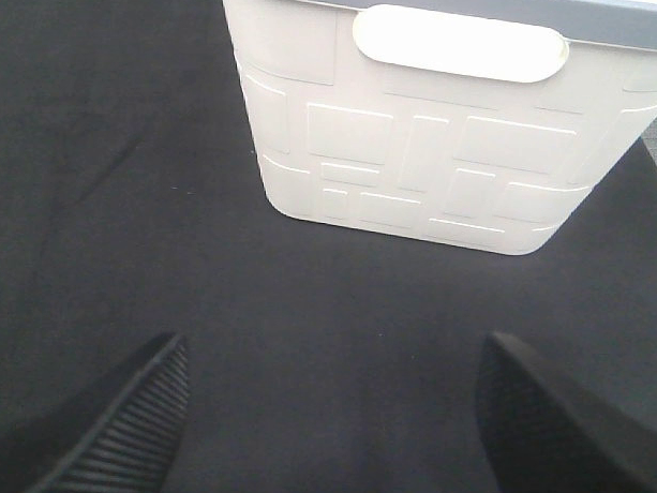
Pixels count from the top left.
[request] Estimate depth: the point at (49, 123).
[reply] ~43.9 centimeters.
[request] Who's farther from the camera here, the point at (452, 326) or the point at (50, 421)?
[reply] The point at (452, 326).
[request] Need depth of the point at (399, 113) from the camera.
[reply] ~27.5 centimeters.
[request] Which is at a greater distance from the camera, the point at (271, 133) or the point at (200, 215)?
[reply] The point at (200, 215).
[request] depth from camera for the point at (71, 343)
[reply] ~34.0 centimeters.
